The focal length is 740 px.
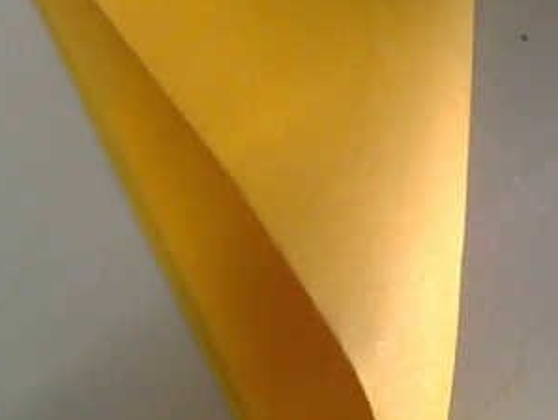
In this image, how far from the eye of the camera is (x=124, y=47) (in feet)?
0.239

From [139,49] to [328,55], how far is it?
0.018 m

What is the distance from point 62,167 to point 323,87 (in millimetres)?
27

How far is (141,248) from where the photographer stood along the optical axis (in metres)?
0.080

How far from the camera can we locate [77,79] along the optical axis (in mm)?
75

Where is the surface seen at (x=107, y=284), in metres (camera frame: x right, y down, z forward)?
(-0.018, 0.008, 0.080)

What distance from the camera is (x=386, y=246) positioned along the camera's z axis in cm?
8.0

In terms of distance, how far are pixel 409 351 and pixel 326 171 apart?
23 mm

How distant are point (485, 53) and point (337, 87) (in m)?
0.019

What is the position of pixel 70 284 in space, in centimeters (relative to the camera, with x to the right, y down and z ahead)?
(-2.1, 0.8, 7.9)

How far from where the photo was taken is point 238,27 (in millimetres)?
74

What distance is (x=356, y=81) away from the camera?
0.252 ft

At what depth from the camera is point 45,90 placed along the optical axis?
0.075 meters

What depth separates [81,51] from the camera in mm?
74

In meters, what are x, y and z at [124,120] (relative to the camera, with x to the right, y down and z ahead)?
(-0.015, -0.009, 0.076)

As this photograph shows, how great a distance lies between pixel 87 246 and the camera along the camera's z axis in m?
0.079
